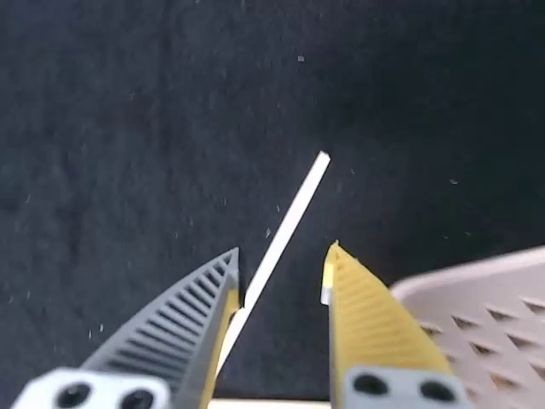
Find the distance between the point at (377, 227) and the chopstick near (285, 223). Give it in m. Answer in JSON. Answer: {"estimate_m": 0.044}
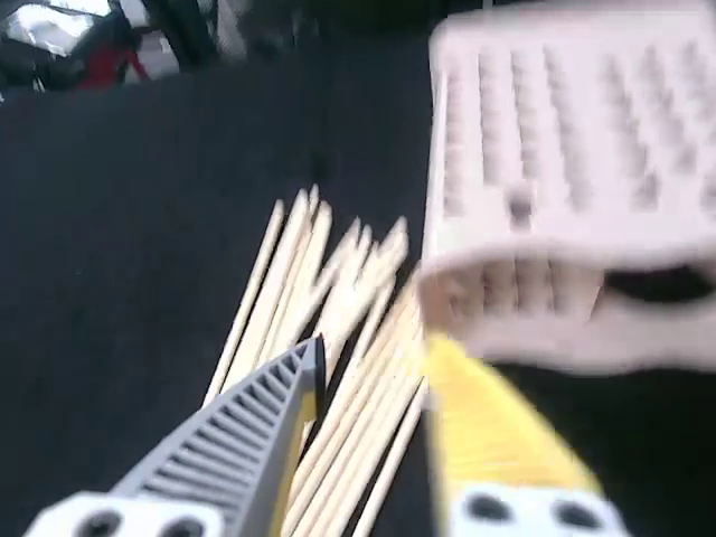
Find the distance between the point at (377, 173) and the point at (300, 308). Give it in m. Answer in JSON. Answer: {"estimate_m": 0.096}
